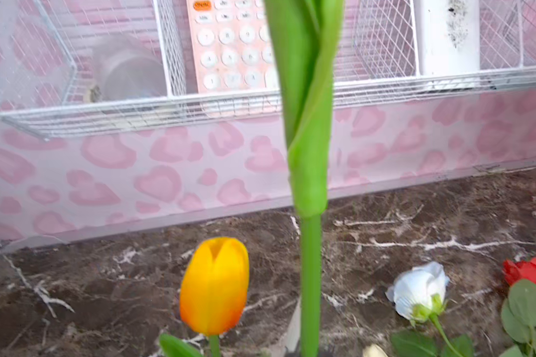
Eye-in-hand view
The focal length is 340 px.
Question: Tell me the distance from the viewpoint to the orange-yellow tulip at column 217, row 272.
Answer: 15.6 centimetres

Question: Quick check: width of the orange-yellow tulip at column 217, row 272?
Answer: 3.0 centimetres

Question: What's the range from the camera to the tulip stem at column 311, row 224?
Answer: 7.5 centimetres

